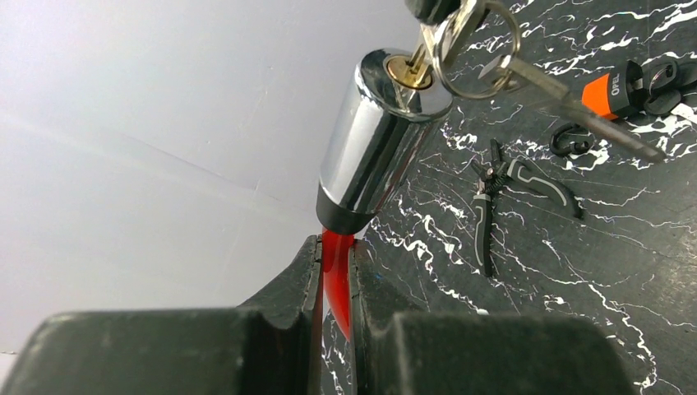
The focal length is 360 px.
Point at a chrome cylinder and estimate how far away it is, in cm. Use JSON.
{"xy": [393, 114], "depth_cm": 9.1}
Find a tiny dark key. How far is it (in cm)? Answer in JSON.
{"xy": [662, 103], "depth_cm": 28.2}
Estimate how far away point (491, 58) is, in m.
0.525
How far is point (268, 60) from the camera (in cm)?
59.6
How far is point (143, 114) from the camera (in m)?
0.573
